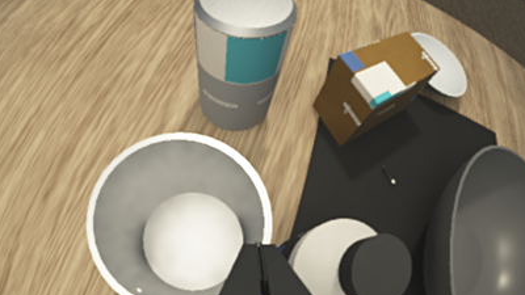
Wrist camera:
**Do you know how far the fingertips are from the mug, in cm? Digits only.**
12

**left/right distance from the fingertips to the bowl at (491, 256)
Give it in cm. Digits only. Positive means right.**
27

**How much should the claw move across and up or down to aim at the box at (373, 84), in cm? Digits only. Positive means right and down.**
[9, -7]

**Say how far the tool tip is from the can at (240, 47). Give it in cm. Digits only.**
11

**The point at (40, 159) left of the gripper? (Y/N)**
Y

